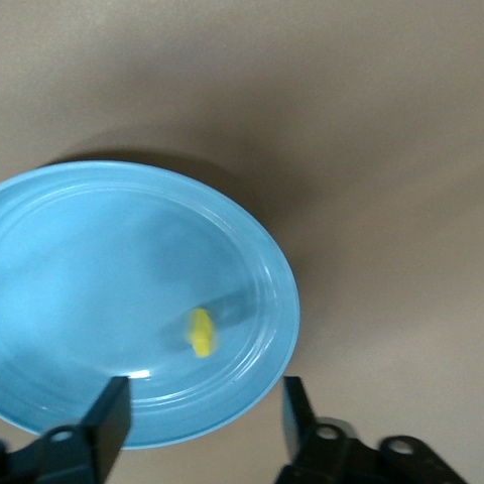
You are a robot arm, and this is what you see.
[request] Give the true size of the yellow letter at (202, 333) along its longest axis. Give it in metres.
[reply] I'd put the yellow letter at (202, 333) at 0.030 m.
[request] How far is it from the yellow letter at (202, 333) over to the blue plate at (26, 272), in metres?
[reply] It's about 0.104 m.
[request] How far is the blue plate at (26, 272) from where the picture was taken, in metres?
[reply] Maybe 0.213 m.
